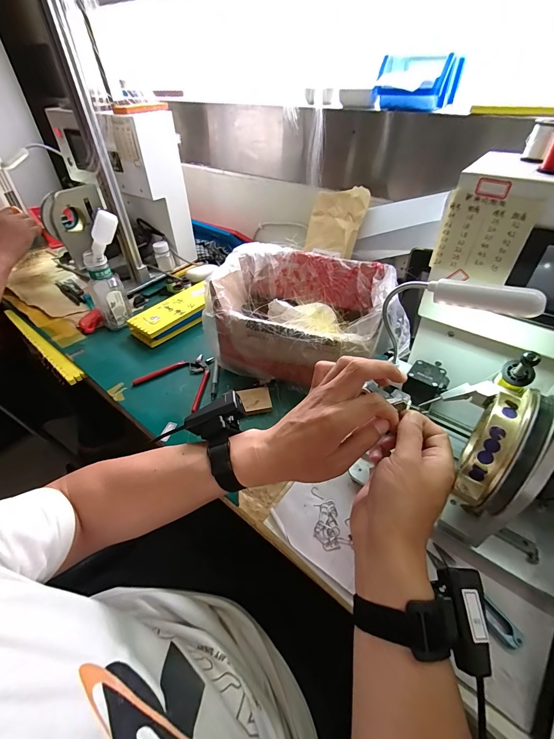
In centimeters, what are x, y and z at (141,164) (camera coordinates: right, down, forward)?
(-28.6, -43.4, 69.2)

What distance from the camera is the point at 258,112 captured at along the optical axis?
0.78m

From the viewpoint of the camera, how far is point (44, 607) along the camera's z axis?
0.26 meters

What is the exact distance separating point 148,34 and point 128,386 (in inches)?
44.18

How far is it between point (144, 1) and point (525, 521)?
143.0 centimetres

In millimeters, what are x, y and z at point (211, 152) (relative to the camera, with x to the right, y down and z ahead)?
(-186, -619, 935)

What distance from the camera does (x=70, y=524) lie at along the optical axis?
33.1 cm

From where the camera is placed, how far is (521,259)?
0.974ft

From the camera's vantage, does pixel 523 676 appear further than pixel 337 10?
No

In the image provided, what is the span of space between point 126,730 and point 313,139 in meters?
0.77

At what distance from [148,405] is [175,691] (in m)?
0.36

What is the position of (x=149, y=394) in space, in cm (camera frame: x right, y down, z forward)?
(-21.8, 4.3, 56.2)

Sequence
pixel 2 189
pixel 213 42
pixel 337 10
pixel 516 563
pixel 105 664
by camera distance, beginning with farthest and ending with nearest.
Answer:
pixel 2 189 → pixel 213 42 → pixel 337 10 → pixel 516 563 → pixel 105 664

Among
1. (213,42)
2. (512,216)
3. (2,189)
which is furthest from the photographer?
(2,189)

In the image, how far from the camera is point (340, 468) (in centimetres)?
32.7

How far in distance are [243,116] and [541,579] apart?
3.363 ft

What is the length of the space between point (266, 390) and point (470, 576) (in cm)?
35.8

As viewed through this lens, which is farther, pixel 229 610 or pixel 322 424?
pixel 229 610

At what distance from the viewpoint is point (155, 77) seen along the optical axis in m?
1.13

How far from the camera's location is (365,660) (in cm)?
25.9

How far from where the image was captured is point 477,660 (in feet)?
0.81

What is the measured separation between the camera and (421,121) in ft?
2.81

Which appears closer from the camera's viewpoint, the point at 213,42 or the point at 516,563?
the point at 516,563
